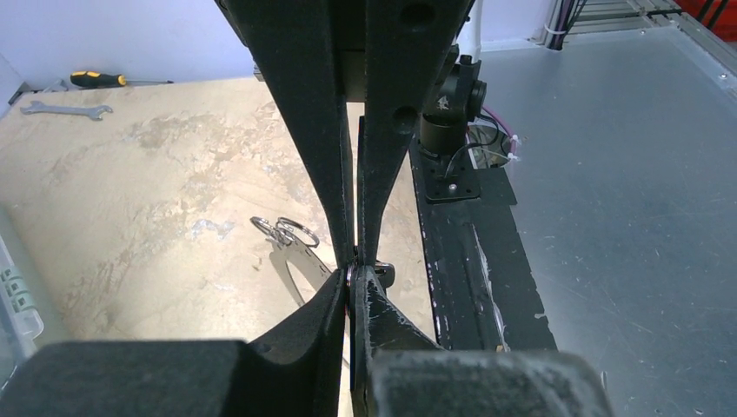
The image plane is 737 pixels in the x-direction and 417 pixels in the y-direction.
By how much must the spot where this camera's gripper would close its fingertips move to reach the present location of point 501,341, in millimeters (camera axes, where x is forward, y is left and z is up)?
(216, -133, -103)

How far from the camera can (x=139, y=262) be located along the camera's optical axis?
17.67 inches

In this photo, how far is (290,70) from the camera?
90 millimetres

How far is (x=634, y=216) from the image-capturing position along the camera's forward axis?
0.446m

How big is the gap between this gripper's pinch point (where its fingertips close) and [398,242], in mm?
305

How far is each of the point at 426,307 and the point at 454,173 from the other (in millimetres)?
191

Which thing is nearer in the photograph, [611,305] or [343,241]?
[343,241]

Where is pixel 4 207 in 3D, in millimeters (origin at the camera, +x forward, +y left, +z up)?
(520, 519, 6)

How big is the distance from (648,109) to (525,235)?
13.08 inches

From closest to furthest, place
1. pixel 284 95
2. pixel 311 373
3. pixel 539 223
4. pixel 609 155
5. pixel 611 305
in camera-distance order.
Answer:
pixel 311 373
pixel 284 95
pixel 611 305
pixel 539 223
pixel 609 155

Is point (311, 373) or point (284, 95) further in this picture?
point (284, 95)

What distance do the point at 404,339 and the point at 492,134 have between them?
1.675ft

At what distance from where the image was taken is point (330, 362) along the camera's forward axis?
8.7 centimetres

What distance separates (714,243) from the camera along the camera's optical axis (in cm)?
41.8

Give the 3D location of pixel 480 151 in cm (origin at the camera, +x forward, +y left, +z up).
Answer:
(52.6, -14.9, 8.5)

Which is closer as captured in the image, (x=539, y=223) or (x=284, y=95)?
(x=284, y=95)

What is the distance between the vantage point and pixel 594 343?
357 mm

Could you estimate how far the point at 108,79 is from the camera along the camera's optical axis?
2.364ft

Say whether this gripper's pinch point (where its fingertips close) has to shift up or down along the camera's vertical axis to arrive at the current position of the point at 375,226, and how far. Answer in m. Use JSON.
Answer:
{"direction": "up", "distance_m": 0.019}

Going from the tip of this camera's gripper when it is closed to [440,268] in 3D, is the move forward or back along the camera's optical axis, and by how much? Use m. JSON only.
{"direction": "forward", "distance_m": 0.273}

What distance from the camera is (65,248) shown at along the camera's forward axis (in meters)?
0.468

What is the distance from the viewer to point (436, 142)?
0.484 meters

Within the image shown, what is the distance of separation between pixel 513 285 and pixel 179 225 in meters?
0.415

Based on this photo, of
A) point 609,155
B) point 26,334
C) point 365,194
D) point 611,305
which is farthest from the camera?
point 609,155

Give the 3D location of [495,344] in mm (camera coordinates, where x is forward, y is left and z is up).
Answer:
(363, -119, -130)

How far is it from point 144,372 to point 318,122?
0.269 ft

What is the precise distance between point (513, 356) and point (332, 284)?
93 millimetres
